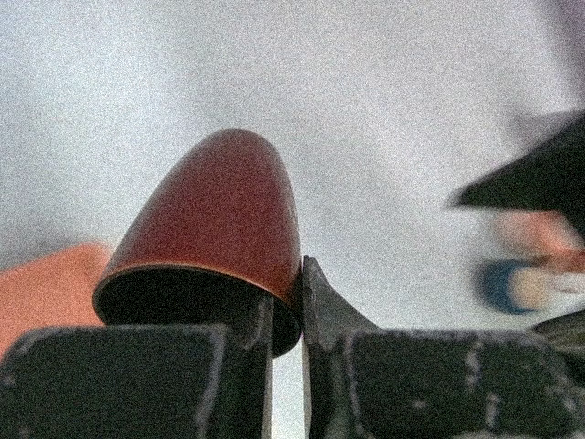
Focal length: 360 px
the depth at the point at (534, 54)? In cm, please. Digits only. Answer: 68.3
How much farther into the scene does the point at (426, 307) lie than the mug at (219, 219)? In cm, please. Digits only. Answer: 42.1
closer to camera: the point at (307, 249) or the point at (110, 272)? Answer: point at (110, 272)
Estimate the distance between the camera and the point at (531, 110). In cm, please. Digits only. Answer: 65.9
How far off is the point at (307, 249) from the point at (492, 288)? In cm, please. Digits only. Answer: 29.1
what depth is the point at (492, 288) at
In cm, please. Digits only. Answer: 53.1
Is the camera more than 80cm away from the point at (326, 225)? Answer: No
